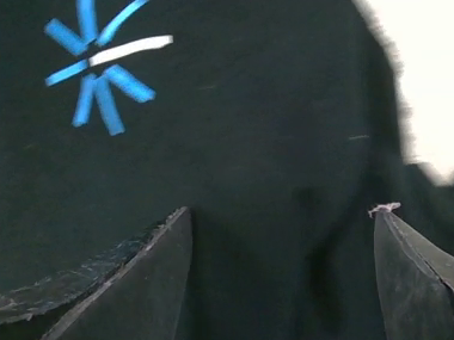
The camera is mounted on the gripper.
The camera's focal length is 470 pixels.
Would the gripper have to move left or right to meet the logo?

That's left.

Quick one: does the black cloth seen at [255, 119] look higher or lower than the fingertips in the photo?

In the photo, the black cloth seen at [255, 119] appears higher than the fingertips.

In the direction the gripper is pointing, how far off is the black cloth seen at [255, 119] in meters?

Something like 0.033 meters.

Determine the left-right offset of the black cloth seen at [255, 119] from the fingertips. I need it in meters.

Close to 0.009 meters to the left.

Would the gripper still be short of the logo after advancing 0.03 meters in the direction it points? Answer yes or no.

Yes

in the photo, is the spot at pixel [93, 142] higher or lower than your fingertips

The spot at pixel [93, 142] is higher in the photo.

